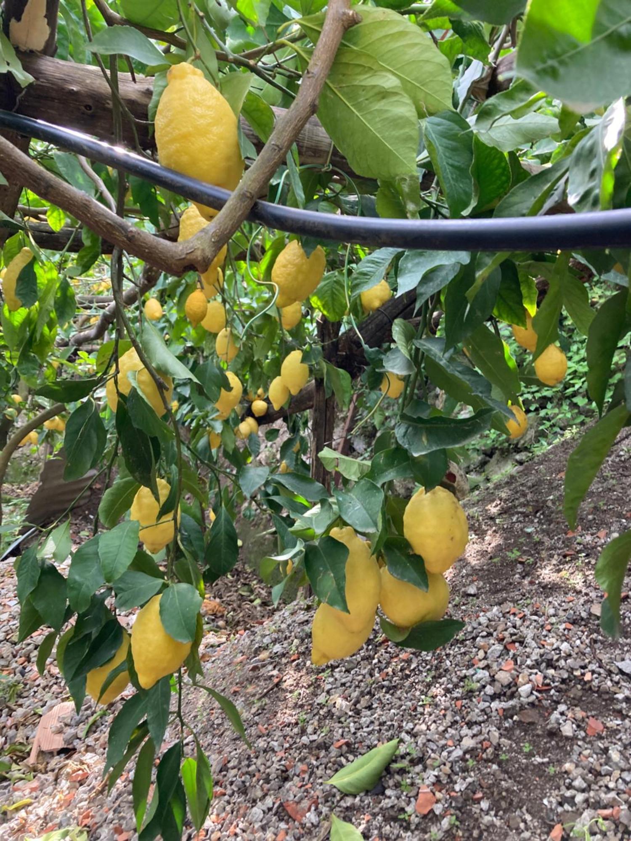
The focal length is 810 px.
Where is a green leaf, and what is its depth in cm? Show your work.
Location: (397, 54)
Endpoints: (318, 14), (451, 91)
Apparent size = √((451 - 318)² + (91 - 14)²) = 154 px
Real size ≈ 11.2 cm
Distance from the camera = focal length × real size / apparent size = 810 × 11.2 / 154 = 58.9 cm
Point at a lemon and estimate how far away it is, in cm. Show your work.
Location: (197, 130)
Endpoints: (175, 64), (215, 212)
Apparent size = √((215 - 175)² + (212 - 64)²) = 153 px
Real size ≈ 11.1 cm
Distance from the camera = focal length × real size / apparent size = 810 × 11.1 / 153 = 58.8 cm
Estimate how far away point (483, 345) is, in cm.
80.3
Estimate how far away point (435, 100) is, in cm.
62.1
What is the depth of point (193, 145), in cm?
58.2
